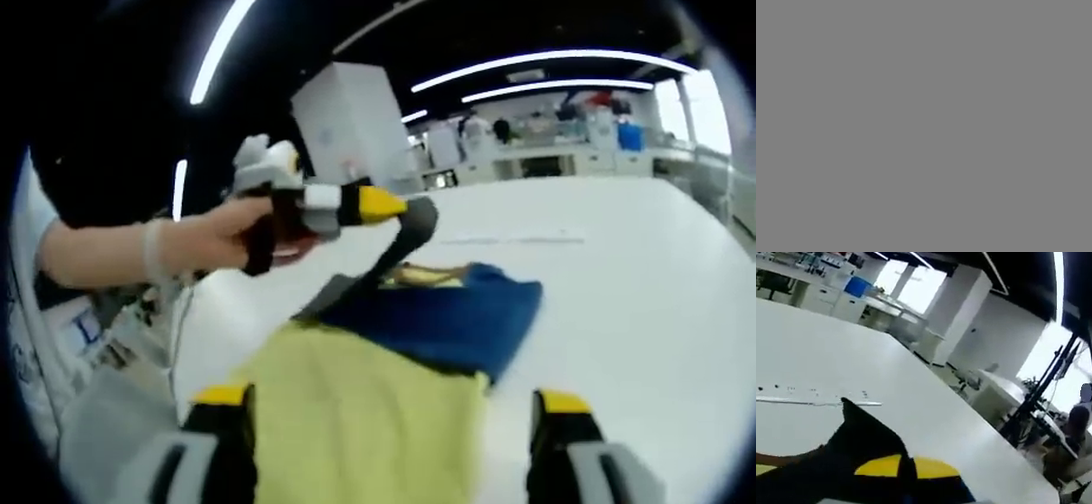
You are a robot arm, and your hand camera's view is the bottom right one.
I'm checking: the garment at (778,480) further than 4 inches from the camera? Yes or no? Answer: yes
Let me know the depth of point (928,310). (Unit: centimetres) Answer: about 524.4 centimetres
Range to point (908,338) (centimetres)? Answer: about 271.7 centimetres
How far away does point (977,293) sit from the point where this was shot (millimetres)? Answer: about 4172 millimetres
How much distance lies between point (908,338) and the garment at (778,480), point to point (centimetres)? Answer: about 267.2 centimetres
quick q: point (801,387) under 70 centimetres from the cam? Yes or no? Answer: yes
